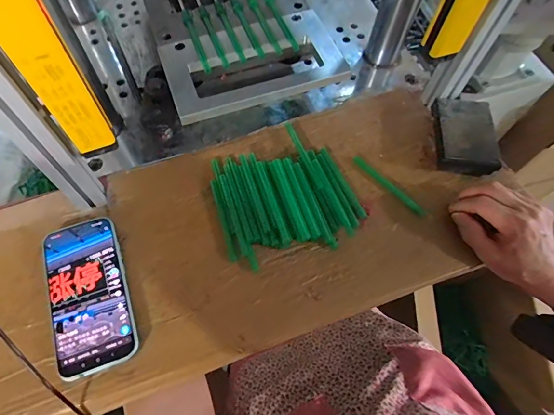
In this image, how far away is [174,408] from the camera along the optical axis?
0.53m

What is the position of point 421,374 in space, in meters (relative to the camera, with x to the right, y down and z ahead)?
(0.207, 0.242, 0.539)

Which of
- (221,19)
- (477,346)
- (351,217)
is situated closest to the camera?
(351,217)

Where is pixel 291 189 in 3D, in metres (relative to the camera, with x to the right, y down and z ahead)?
(0.016, -0.020, 0.420)

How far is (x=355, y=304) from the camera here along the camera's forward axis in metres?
0.38

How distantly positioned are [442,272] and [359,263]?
0.09 m

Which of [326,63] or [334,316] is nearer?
[334,316]

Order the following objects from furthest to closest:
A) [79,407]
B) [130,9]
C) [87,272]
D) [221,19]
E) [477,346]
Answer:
[477,346], [130,9], [221,19], [87,272], [79,407]

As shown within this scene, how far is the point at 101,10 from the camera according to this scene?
56.7 centimetres

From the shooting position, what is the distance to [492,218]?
384 mm

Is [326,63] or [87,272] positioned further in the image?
[326,63]

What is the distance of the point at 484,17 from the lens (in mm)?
382

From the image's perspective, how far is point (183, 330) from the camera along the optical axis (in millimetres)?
365

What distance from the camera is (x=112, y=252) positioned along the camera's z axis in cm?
38.2

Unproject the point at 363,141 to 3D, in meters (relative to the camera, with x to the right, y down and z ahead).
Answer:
(0.110, -0.085, 0.475)

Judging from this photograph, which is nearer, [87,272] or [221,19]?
[87,272]

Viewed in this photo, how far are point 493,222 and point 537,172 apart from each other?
583mm

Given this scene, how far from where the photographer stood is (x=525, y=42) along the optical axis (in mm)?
526

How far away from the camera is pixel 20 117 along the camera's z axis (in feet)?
0.92

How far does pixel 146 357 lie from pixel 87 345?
0.06m

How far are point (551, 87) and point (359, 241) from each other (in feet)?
1.56

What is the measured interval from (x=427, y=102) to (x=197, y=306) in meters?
0.40

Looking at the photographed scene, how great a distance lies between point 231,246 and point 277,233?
5.4 cm
